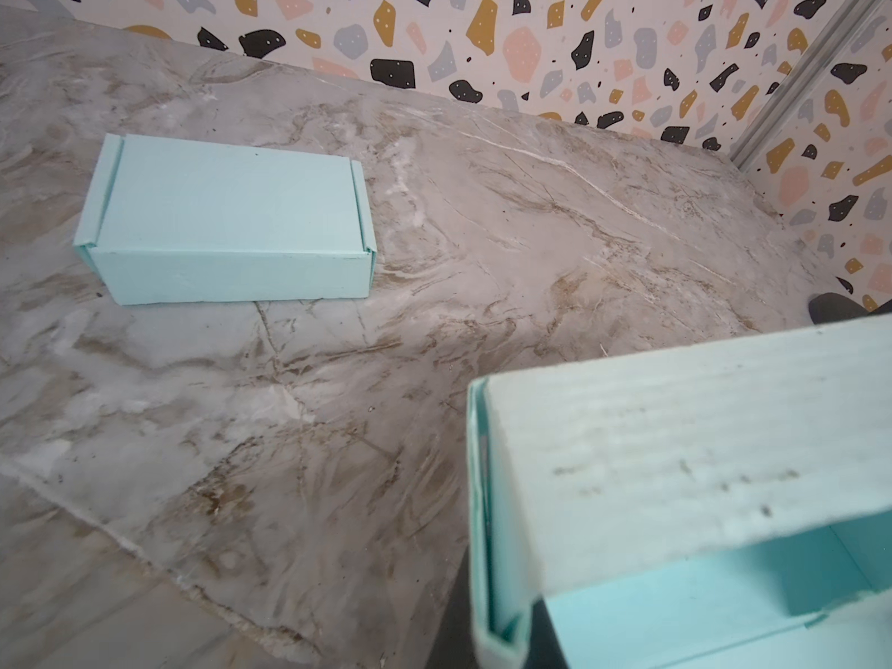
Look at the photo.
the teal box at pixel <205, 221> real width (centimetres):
11.0
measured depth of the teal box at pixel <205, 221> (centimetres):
23.4
